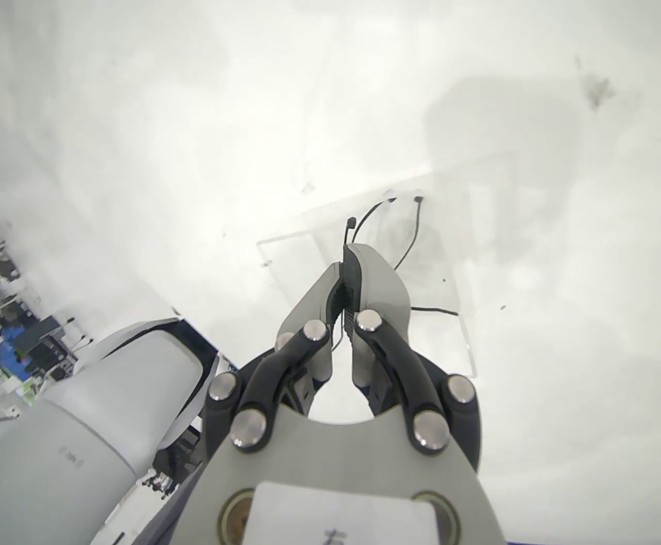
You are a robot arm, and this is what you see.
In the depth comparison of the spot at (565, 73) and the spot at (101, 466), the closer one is the spot at (565, 73).
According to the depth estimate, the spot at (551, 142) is 9.3 centimetres from the camera.
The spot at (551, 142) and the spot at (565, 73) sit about 2.4 centimetres from each other.
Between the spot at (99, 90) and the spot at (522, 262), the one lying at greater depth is the spot at (99, 90).
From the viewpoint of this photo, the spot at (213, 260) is 22.1 centimetres away.
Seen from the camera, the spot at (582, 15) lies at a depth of 7.1 centimetres.
